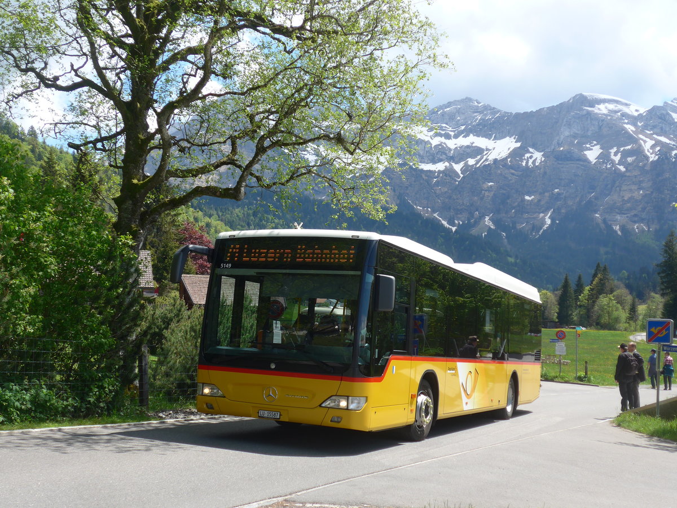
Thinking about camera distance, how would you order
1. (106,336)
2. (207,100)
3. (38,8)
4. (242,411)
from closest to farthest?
(242,411) → (106,336) → (38,8) → (207,100)

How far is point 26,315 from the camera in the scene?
34.6ft

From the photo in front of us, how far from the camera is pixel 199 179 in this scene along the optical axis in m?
18.5

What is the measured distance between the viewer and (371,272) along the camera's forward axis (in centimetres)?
952

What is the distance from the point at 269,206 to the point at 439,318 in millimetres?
8737

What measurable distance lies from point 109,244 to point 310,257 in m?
4.29

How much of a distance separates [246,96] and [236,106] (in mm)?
595

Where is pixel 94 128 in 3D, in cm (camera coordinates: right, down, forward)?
(-661, -340, 1884)

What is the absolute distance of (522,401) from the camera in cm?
1759

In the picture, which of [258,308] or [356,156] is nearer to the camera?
[258,308]

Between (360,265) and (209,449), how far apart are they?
312 cm

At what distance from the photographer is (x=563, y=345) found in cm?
4238

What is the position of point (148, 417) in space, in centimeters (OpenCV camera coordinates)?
(-333, 287, 1217)

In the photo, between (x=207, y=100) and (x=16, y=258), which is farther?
(x=207, y=100)

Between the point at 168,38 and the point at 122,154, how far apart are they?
13.7 ft

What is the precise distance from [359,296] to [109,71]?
11.1 metres

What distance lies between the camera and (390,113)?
1820 cm

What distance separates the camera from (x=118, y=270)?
12273 millimetres

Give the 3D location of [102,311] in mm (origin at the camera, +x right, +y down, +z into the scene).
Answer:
(-4108, 999, 12133)

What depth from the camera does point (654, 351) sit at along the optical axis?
30.2 meters

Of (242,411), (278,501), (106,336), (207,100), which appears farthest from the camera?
(207,100)

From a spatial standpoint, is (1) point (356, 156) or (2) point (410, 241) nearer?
(2) point (410, 241)

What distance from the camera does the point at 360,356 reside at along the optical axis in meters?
9.24
